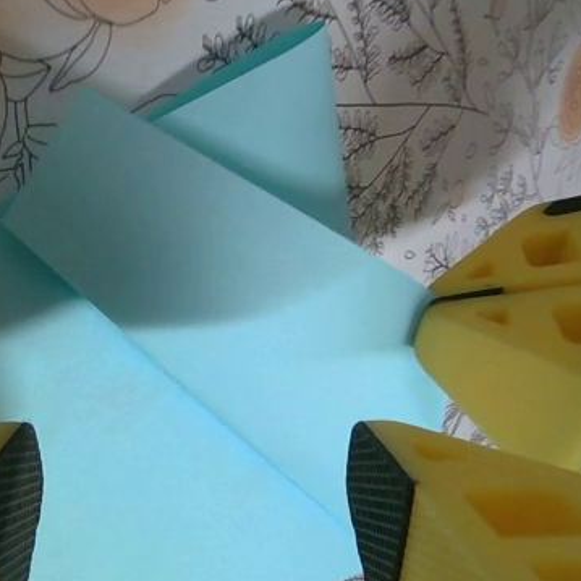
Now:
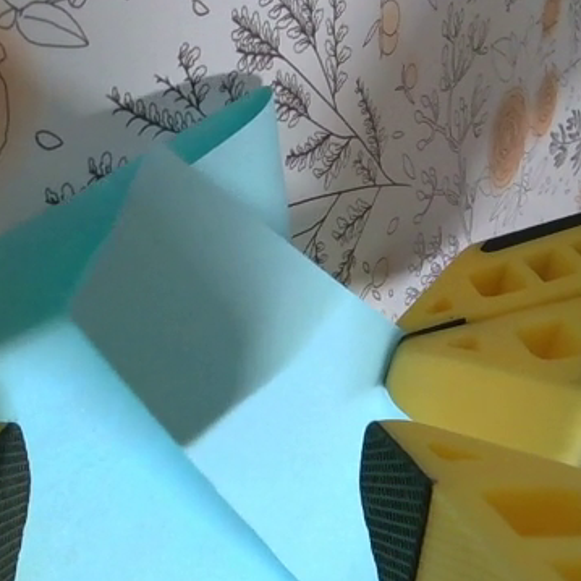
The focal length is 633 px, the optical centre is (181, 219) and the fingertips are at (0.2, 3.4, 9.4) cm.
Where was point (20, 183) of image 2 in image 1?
[185, 24]
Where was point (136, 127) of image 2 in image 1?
out of view
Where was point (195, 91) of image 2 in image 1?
out of view
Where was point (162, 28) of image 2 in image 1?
out of view
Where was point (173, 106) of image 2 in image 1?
out of view
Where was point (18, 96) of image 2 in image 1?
out of view
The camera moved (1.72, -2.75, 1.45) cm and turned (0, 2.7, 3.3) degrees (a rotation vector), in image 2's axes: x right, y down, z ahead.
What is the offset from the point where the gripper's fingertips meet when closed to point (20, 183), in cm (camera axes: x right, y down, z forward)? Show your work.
Match in image 1: (185, 24)
Lens distortion: small
Without the rotation = (185, 24) rotated by (0, -2.7, -3.3) degrees = (144, 25)
Disparity in y = 25 - 183 = -158 px
Pixels from centre = 25 - 219 = -194 px
Depth = (focal length * move down - pixels from centre * move ahead) / disparity = (633 * (-2.75) - (-194) * 1.45) / (-158) = (-1740.75 - (-281.3)) / (-158) = -1459.45 / (-158) = 9.2 cm
Right of the camera = (x - centre x) * depth / focal length = (20 - 181) * 9.2 / 633 = -2.3 cm
Down from the camera = (y - centre y) * depth / focal length = (183 - 219) * 9.2 / 633 = -0.5 cm
From the fingertips = (right, down, depth) - fingertips = (-2.3, -0.5, 9.2) - (0.2, 3.4, 9.4) = (-2.5, -3.9, -0.2) cm
Would the fingertips close on that exact spot? no
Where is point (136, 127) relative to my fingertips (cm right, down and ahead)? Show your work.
Match in image 1: out of view, so can't triangulate
Depth ~ 10.5 cm
Right of the camera = (x - centre x) * depth / focal length = (136 - 181) * 10.5 / 633 = -0.7 cm
Down from the camera = (y - centre y) * depth / focal length = (127 - 219) * 10.5 / 633 = -1.5 cm
From the fingertips = (right, down, depth) - fingertips = (-0.7, -1.5, 10.5) - (0.2, 3.4, 9.4) = (-0.9, -4.9, 1.1) cm
Would the fingertips close on that exact spot? no
